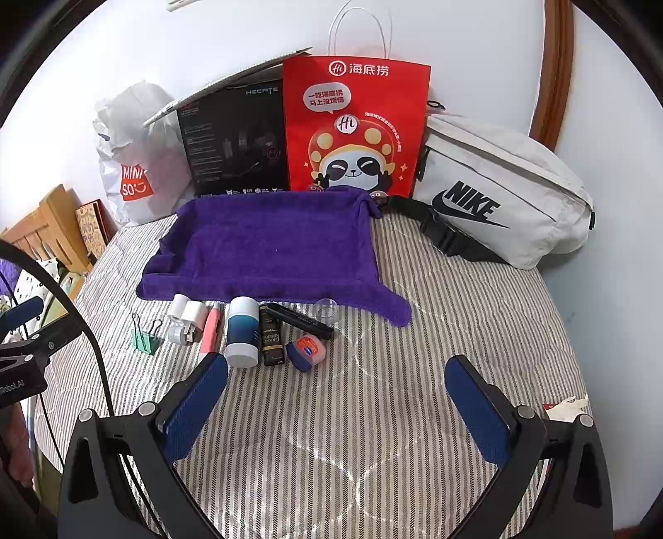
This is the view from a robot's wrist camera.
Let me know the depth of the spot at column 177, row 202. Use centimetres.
44.8 cm.

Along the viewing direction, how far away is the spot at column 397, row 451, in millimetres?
202 mm.

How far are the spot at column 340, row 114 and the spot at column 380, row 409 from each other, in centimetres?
41.4 cm.

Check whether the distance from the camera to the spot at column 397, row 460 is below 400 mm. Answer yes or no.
Yes.

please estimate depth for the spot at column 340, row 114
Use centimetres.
34.5 cm.

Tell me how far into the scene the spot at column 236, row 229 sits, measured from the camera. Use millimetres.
408 mm.

